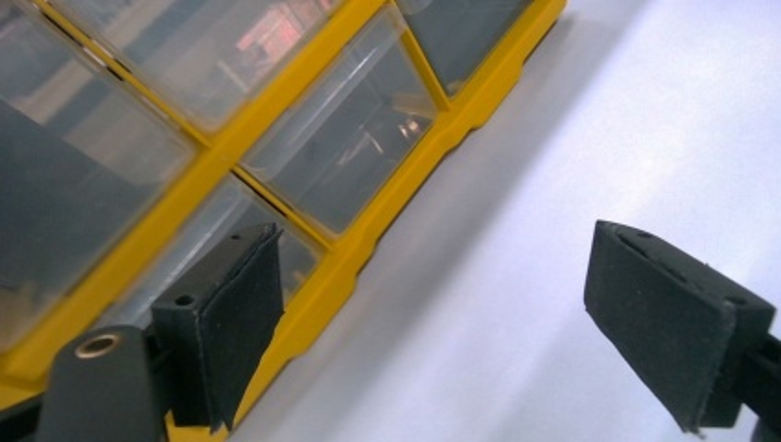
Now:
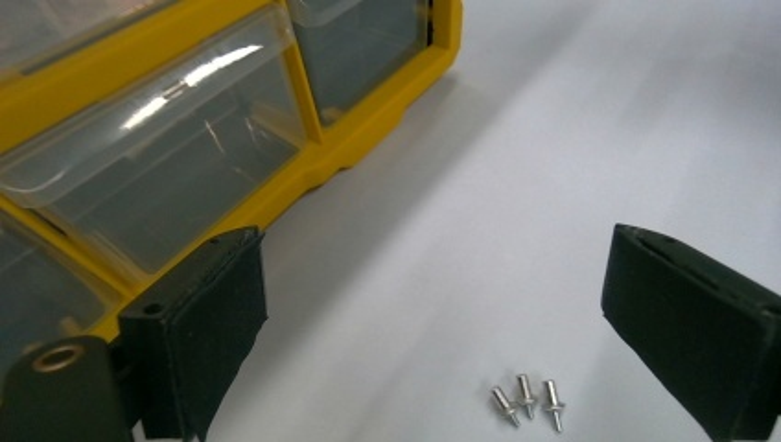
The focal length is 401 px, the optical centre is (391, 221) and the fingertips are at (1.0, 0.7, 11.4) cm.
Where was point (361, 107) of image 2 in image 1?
[480, 72]
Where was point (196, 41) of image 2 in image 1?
[337, 51]
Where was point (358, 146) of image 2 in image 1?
[483, 105]
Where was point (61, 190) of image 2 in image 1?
[277, 169]
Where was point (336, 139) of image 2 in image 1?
[461, 103]
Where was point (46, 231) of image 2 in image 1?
[274, 199]
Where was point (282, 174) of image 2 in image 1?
[422, 142]
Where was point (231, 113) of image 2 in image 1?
[377, 109]
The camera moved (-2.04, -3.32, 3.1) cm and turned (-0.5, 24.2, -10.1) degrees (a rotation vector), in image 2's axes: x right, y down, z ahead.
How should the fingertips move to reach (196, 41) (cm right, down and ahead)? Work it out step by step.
Match in image 1: (337, 51)
Lens distortion: small
Corrected for the turn = (337, 51) rotated by (0.5, -24.2, 10.1) degrees = (181, -3)
Disparity in y = -3 - 41 = -44 px
Pixels from centre = -3 - 221 = -224 px
Depth = (focal length * move down - pixels from centre * move ahead) / disparity = (401 * (-3.32) - (-224) * 3.1) / (-44) = (-1331.32 - (-694.4)) / (-44) = -636.92 / (-44) = 14.5 cm
Right of the camera = (x - centre x) * depth / focal length = (196 - 391) * 14.5 / 401 = -7.1 cm
Down from the camera = (y - centre y) * depth / focal length = (41 - 221) * 14.5 / 401 = -6.5 cm
Offset = (right, down, depth) - fingertips = (-7.1, -6.5, 14.5) - (1.0, 0.7, 11.4) = (-8.1, -7.2, 3.1) cm
Would the fingertips close on that exact spot? no
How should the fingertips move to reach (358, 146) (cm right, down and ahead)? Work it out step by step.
Match in image 1: (483, 105)
Lens distortion: small
Corrected for the turn = (483, 105) rotated by (0.5, -24.2, 10.1) degrees = (331, 106)
Disparity in y = 106 - 146 = -40 px
Pixels from centre = 106 - 221 = -115 px
Depth = (focal length * move down - pixels from centre * move ahead) / disparity = (401 * (-3.32) - (-115) * 3.1) / (-40) = (-1331.32 - (-356.5)) / (-40) = -974.82 / (-40) = 24.4 cm
Right of the camera = (x - centre x) * depth / focal length = (358 - 391) * 24.4 / 401 = -2.0 cm
Down from the camera = (y - centre y) * depth / focal length = (146 - 221) * 24.4 / 401 = -4.6 cm
Offset = (right, down, depth) - fingertips = (-2.0, -4.6, 24.4) - (1.0, 0.7, 11.4) = (-3.0, -5.3, 13.0) cm
Would the fingertips close on that exact spot? no
